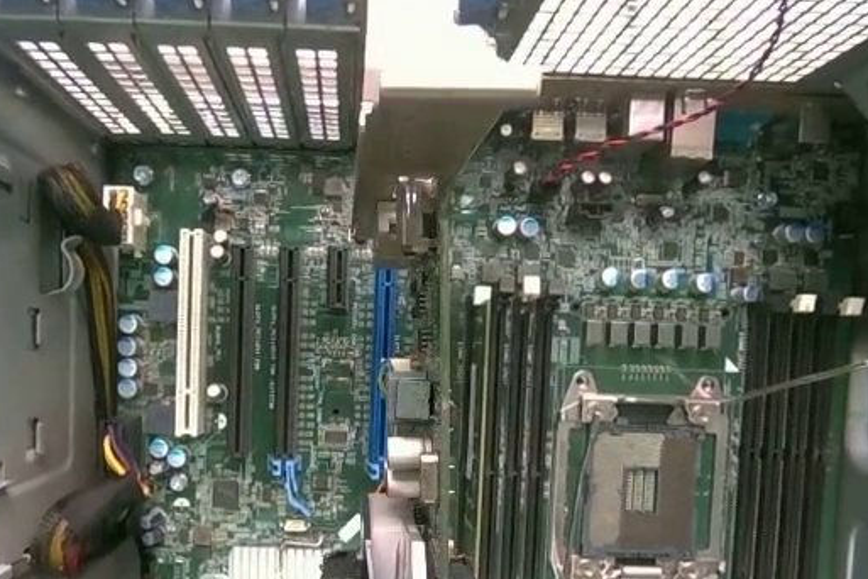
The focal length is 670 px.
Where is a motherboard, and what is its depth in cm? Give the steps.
Position in the image: (615, 298)
Endpoints: (120, 406), (840, 406)
Apparent size = 840 - 120 = 720 px
Real size: about 31.6 cm
Distance = focal length * real size / apparent size = 670 * 31.6 / 720 = 29.4 cm
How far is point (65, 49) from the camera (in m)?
0.19
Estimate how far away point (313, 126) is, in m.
0.26
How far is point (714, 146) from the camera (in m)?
0.29
